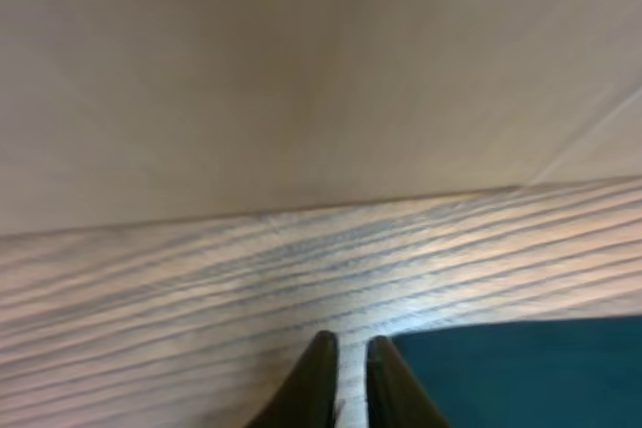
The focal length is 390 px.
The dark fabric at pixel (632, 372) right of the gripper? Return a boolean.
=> True
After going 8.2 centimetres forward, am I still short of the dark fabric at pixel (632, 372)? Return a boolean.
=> False
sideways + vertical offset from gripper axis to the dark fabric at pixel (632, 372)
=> 11.3 centimetres right / 5.5 centimetres down
